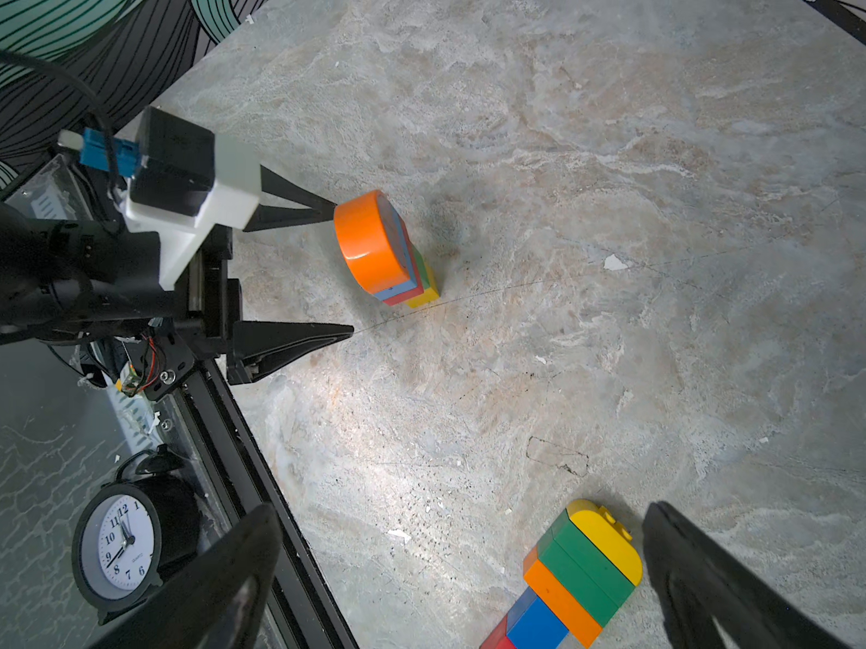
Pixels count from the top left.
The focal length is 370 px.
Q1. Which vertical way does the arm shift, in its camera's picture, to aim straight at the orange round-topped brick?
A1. up

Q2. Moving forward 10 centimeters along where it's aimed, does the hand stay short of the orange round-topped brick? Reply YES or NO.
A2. YES

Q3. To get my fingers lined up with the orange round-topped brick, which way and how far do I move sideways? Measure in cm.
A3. left: 5.6 centimeters

